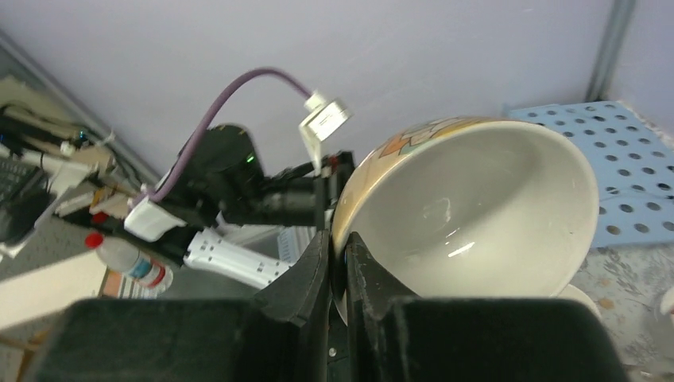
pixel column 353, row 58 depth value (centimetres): 65.0
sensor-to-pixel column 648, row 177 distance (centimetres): 62.4
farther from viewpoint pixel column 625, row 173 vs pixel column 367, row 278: pixel column 625, row 173
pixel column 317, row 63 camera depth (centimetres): 64.3
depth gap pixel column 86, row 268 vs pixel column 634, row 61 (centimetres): 41.4
